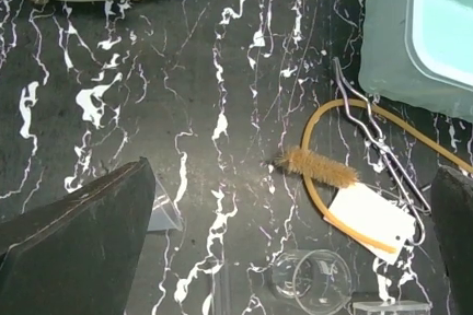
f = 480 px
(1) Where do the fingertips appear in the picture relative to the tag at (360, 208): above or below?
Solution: In the picture, the fingertips are above the tag at (360, 208).
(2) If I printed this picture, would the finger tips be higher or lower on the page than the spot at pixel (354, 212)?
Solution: In the picture, the finger tips appear higher than the spot at pixel (354, 212).
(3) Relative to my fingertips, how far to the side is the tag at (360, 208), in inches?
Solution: Just about 2.9 in to the right.
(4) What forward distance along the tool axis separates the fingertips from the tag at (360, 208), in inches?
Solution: The tag at (360, 208) is 6.9 in ahead.
